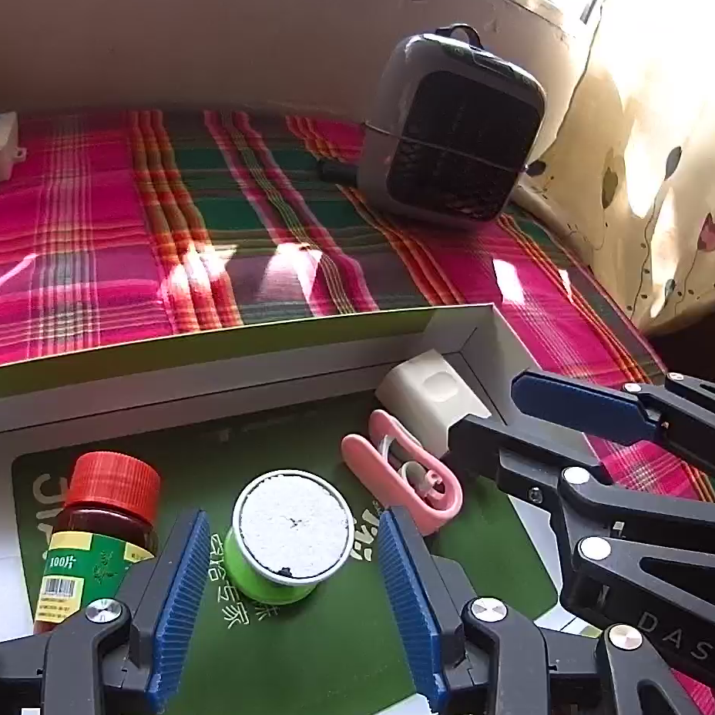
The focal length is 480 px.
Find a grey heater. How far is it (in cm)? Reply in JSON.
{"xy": [454, 128], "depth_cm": 25.3}
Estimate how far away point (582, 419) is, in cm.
15.1
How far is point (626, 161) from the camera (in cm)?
38.3
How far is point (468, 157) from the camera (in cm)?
26.9
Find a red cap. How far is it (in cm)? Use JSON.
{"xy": [115, 485], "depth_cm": 12.4}
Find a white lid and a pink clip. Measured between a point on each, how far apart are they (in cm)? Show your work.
White lid: at (293, 528), depth: about 12.5 cm
Pink clip: at (404, 474), depth: about 16.7 cm
Offset across the image: about 4.1 cm
Depth offset = 16.7 - 12.5 = 4.2 cm
Total distance = sqrt(offset across the image^2 + depth offset^2) = sqrt(4.1^2 + 4.2^2) = 5.9 cm
